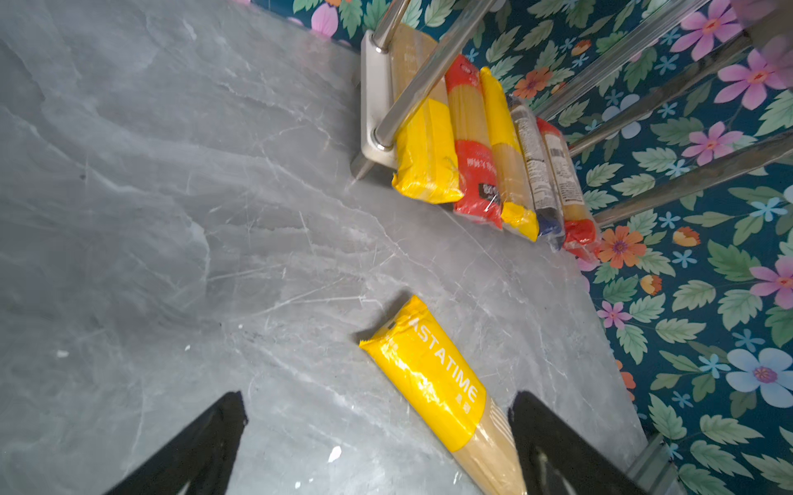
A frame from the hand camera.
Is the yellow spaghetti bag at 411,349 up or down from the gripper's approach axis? down
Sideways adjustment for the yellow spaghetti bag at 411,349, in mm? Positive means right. +30
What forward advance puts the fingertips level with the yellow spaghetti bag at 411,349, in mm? 155
